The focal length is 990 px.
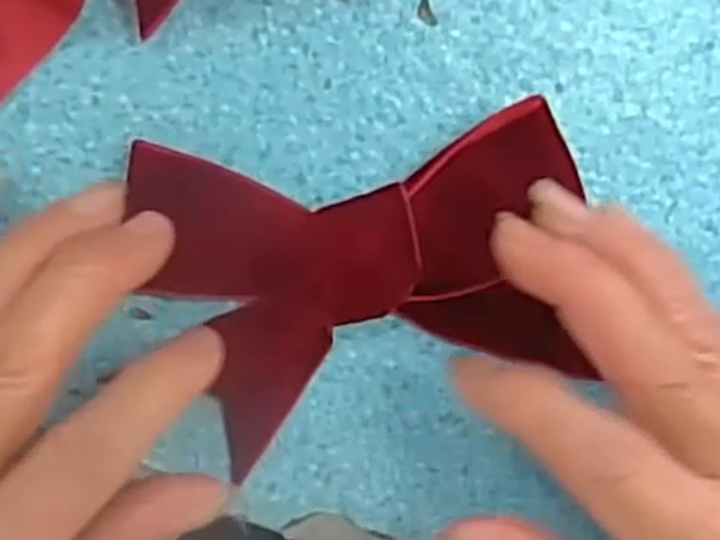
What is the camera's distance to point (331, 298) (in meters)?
0.260

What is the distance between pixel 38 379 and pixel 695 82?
193 mm

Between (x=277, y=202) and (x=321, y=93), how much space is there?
0.108 feet

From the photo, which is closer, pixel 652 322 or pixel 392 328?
pixel 652 322

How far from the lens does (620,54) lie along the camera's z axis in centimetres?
27.5

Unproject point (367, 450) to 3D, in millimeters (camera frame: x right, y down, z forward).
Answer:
(2, 50, 273)

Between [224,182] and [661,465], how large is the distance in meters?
0.126

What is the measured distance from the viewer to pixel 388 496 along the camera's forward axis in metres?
0.275

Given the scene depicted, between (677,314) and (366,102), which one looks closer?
(677,314)

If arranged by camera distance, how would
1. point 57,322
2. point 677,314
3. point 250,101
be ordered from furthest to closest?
1. point 250,101
2. point 677,314
3. point 57,322

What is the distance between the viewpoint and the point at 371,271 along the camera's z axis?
0.848 feet

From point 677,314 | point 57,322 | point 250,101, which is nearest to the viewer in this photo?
point 57,322

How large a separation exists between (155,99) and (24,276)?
0.212 feet

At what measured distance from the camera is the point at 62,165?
255 millimetres

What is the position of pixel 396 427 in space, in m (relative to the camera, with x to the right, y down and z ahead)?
(0.010, 0.044, 0.273)

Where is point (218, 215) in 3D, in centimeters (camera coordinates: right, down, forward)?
(-3.7, -1.4, 25.6)

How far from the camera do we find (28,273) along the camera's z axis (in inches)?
8.57

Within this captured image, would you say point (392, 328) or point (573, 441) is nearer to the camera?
point (573, 441)

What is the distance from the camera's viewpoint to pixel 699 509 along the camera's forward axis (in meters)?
0.215

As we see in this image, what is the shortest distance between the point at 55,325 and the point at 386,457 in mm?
104

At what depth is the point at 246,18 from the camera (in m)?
0.260

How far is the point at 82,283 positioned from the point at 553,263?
0.107 metres

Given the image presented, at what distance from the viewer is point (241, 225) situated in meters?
0.256
